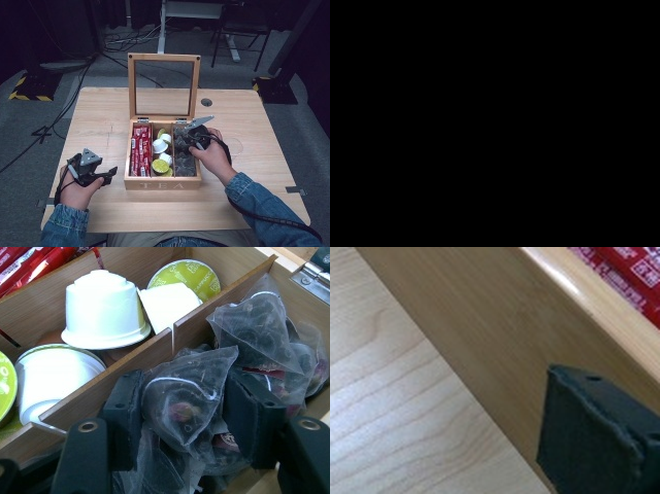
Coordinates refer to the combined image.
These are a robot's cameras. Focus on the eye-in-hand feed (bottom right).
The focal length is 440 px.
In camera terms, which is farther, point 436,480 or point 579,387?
point 436,480

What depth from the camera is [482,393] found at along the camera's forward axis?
180 mm

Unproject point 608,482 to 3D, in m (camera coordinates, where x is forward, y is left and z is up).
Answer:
(0.083, -0.020, -0.020)

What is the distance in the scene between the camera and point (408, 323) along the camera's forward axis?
201 mm

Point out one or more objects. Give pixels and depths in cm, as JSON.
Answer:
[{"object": "box wall", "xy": [493, 298], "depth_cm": 15.0}]

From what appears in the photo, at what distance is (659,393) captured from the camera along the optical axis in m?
0.115

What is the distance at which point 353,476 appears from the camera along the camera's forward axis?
154 millimetres

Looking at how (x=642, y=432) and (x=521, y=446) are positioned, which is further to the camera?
(x=521, y=446)

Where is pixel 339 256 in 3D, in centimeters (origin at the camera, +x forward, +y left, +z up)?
(21.5, 7.8, 5.8)

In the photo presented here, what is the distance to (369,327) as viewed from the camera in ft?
0.638

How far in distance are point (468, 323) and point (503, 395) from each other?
3.0 centimetres

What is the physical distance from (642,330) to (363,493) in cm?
10.3

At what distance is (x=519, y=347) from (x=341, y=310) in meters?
0.093

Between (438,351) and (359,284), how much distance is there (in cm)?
5.3

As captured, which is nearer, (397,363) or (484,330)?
(484,330)

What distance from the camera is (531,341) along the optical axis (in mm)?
143

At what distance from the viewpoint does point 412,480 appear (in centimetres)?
15.9

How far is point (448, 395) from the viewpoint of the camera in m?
0.184
